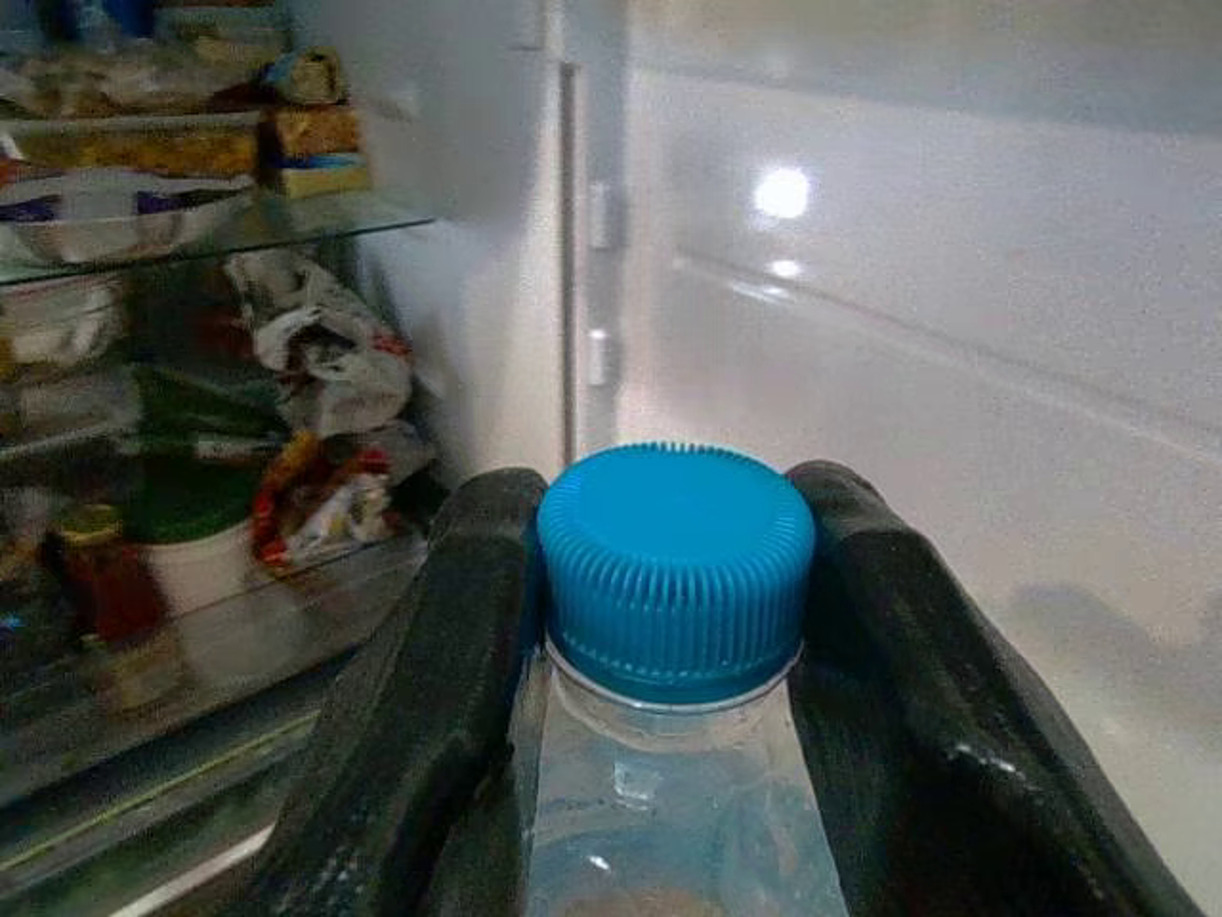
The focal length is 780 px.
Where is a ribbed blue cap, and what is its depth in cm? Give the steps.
Location: (676, 545)
Edge pixels: (548, 575), (806, 575)
Apparent size = 806 - 548 = 258 px
Real size ~ 2.5 cm
Distance from the camera = focal length * real size / apparent size = 780 * 2.5 / 258 = 7.6 cm
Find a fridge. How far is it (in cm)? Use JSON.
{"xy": [892, 239], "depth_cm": 26.3}
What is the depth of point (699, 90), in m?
0.327
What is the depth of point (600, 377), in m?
0.436
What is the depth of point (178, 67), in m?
0.536
